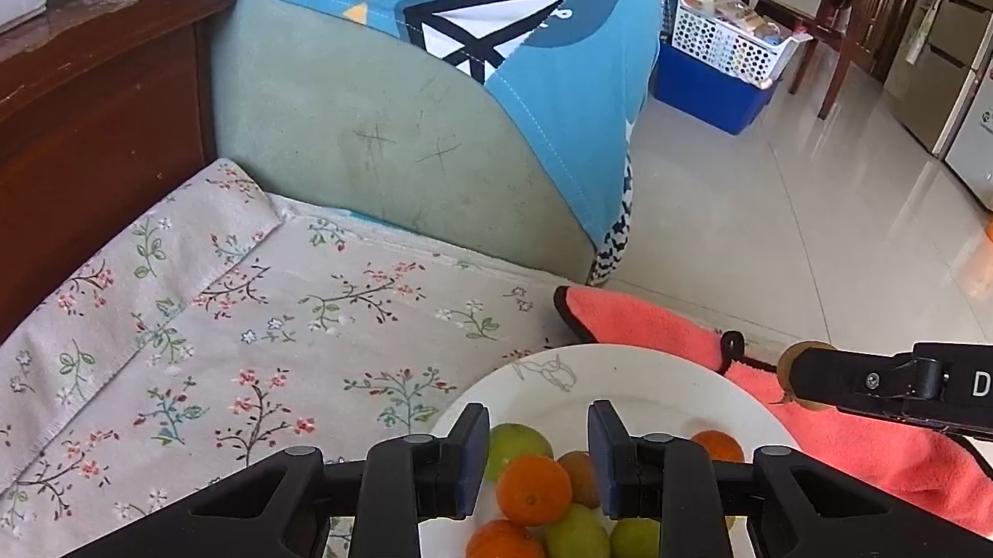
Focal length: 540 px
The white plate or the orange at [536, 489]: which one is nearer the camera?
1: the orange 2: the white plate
1
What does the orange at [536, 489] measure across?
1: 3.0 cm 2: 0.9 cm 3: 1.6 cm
1
